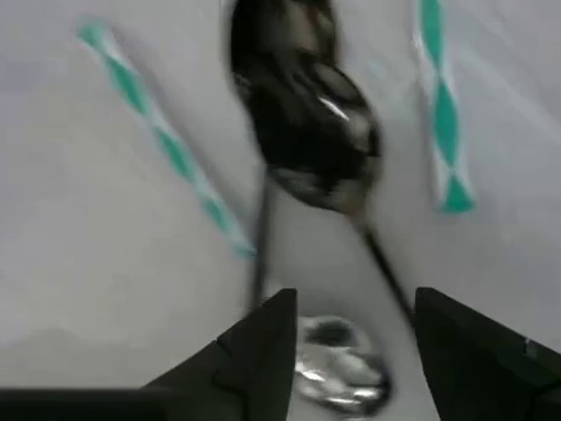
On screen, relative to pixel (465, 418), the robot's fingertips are higher.
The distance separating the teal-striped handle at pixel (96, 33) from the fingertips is 0.140 m.
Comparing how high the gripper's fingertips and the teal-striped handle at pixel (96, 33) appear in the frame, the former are lower.
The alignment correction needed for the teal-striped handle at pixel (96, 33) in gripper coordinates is 0.093 m left and 0.071 m up.
